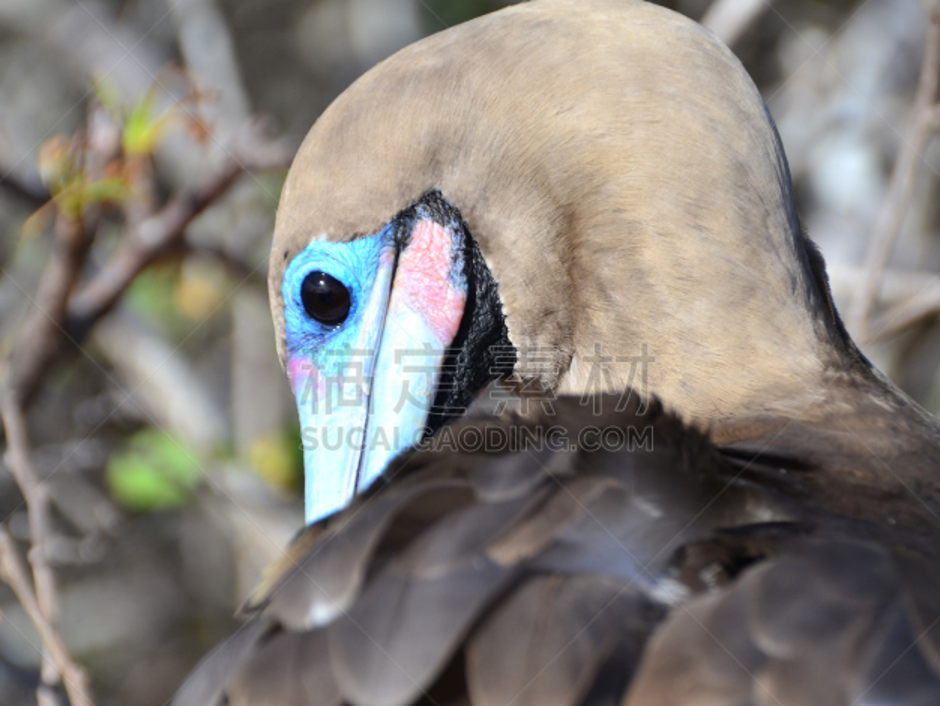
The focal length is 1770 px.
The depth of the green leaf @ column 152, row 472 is 19.9 inches.
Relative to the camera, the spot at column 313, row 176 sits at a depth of 13.5 inches.
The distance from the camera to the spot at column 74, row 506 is 23.9 inches.
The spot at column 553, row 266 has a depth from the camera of 13.1 inches.
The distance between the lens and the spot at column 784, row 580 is 9.4 inches.
